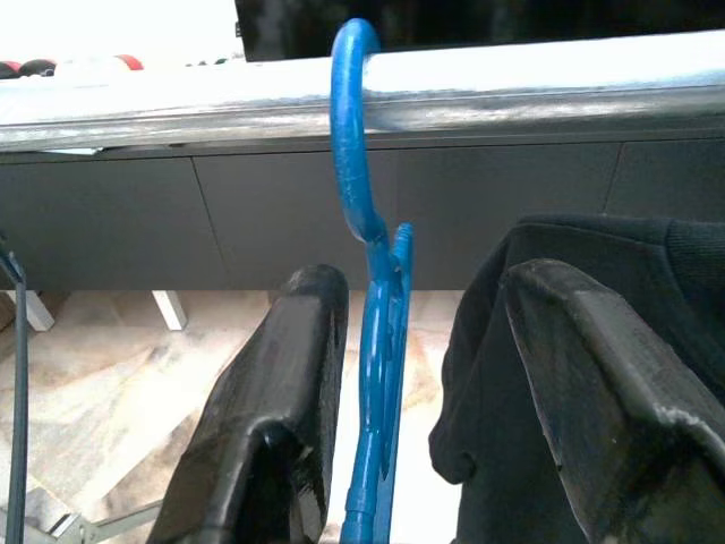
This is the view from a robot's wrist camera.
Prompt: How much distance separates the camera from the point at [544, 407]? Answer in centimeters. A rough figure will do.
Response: 8 centimeters

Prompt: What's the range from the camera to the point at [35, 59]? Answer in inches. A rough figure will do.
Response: 47 inches

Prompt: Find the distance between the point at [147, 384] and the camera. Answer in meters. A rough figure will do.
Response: 1.16 meters

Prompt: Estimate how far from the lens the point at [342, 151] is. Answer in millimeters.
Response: 103 millimeters

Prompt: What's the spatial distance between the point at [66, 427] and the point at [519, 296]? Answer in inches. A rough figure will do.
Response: 50 inches

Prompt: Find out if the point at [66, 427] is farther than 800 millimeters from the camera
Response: Yes

